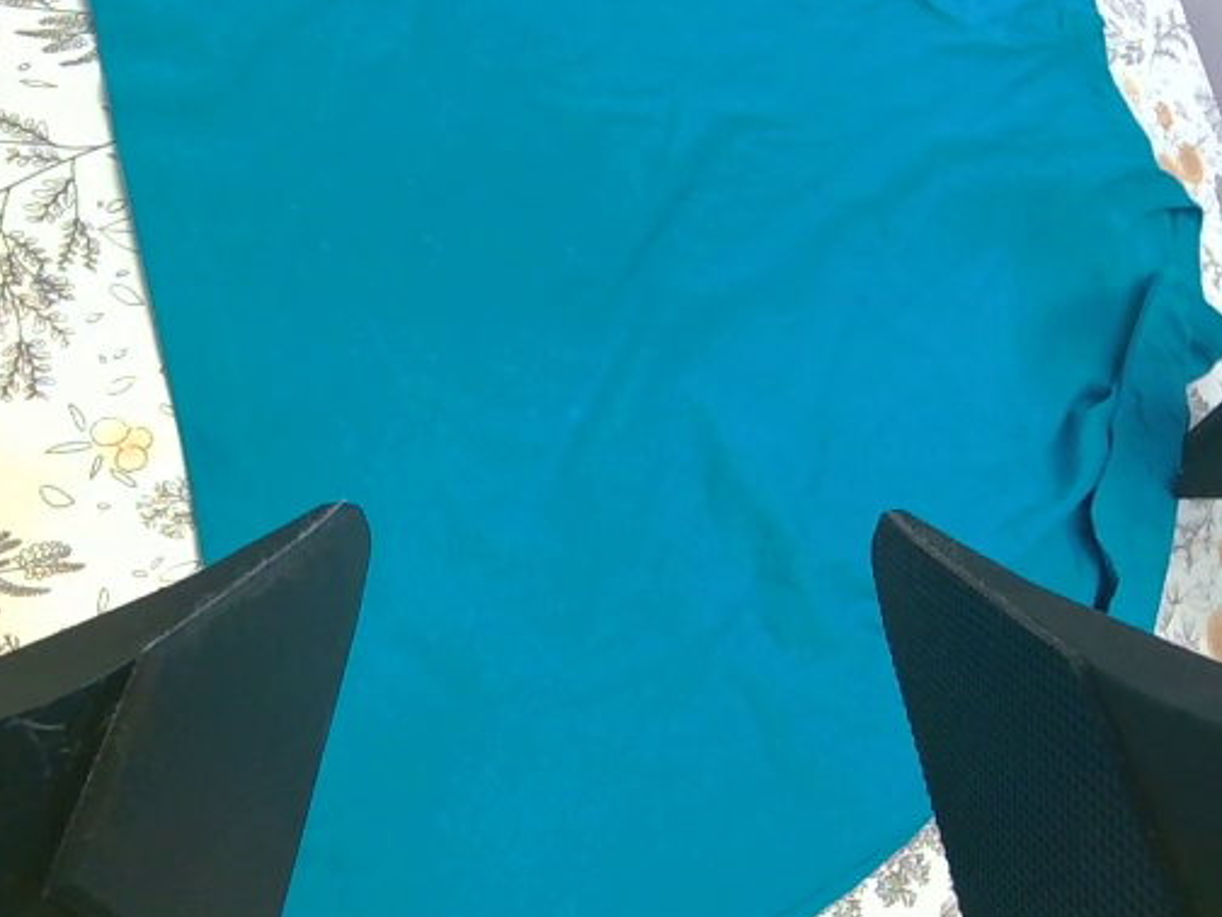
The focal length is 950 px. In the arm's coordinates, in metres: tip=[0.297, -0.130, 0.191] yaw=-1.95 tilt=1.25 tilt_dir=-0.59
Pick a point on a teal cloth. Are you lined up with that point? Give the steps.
Teal cloth: pixel (631, 234)
Spot straight below the gripper: (315, 614)
Offset right in the picture ≈ 0.108 m
Offset up in the picture ≈ 0.157 m
Picture right, in the arm's axes = (cos(yaw), sin(yaw)) = (cos(-1.95), sin(-1.95)) = (-0.370, -0.929)
Picture up, in the arm's axes = (-sin(yaw), cos(yaw)) = (0.929, -0.370)
Move = offset right * picture right + offset up * picture up = 0.108 * (-0.370, -0.929) + 0.157 * (0.929, -0.370) = (0.106, -0.158) m
Target = tip + move = (0.297, -0.130) + (0.106, -0.158) = (0.403, -0.288) m
Length of the move = sqrt(0.106^2 + (-0.158)^2) = 0.190 m
Lined up (within 0.02 m)? 0.190 >= 0.02, so no
